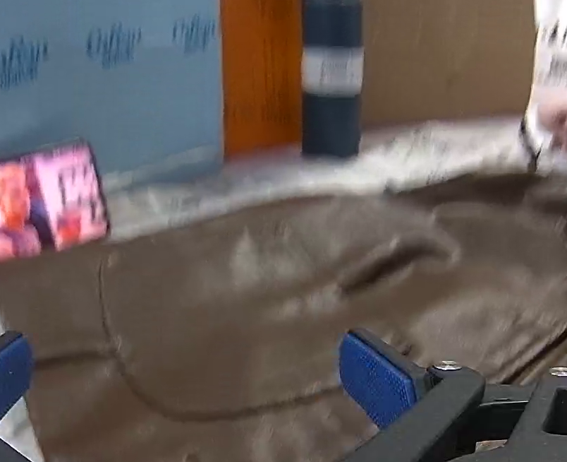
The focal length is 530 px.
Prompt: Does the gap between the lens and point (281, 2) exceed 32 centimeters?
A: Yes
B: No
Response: A

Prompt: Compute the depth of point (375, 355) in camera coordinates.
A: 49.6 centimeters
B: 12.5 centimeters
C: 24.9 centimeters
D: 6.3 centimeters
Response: B

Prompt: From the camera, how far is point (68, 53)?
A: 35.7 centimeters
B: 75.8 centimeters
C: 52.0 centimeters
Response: A

